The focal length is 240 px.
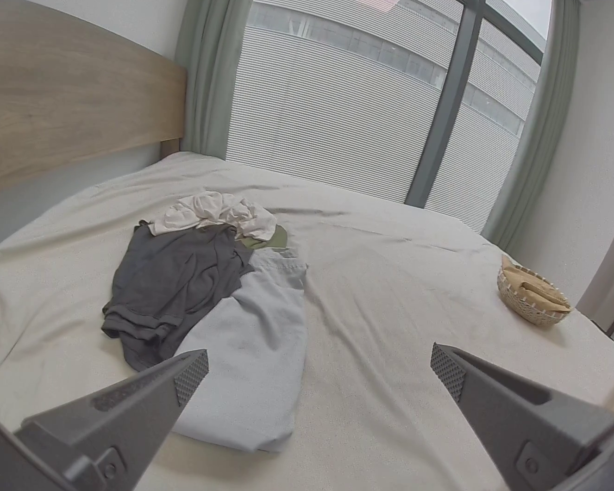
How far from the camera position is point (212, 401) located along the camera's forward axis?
0.199 meters

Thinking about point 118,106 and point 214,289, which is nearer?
point 214,289

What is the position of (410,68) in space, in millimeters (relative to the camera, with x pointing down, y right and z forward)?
(-1148, 674, 1233)

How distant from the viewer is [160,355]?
0.779ft

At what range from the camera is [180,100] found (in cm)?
104.3

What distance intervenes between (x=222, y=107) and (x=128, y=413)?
143.4 centimetres

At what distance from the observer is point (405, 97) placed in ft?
4.364

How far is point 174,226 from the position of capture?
449mm

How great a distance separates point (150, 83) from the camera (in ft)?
2.436

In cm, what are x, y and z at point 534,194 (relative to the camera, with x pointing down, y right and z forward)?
(-38.7, 184.1, 143.6)

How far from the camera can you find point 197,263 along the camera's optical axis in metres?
0.398

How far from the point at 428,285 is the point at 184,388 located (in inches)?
25.27

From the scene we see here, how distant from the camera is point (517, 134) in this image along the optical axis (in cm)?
137.1

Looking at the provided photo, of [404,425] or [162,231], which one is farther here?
[162,231]

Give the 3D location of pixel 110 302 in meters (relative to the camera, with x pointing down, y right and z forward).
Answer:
(0.077, -0.256, 0.257)

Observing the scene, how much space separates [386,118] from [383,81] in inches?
9.41

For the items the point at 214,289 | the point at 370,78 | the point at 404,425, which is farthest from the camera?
the point at 370,78

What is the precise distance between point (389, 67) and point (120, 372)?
1779 mm

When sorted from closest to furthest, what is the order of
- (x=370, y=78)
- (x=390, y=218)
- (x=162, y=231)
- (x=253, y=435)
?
(x=253, y=435) → (x=162, y=231) → (x=390, y=218) → (x=370, y=78)

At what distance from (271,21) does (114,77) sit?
1015 mm

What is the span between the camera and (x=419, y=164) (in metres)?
1.551

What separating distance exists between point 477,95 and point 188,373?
2016 millimetres

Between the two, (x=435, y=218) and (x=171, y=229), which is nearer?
(x=171, y=229)
